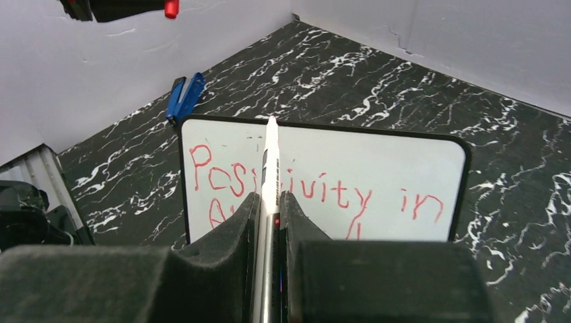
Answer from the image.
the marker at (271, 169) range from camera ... 15.3 cm
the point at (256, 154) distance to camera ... 31.0 cm
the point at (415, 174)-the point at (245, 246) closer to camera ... the point at (245, 246)
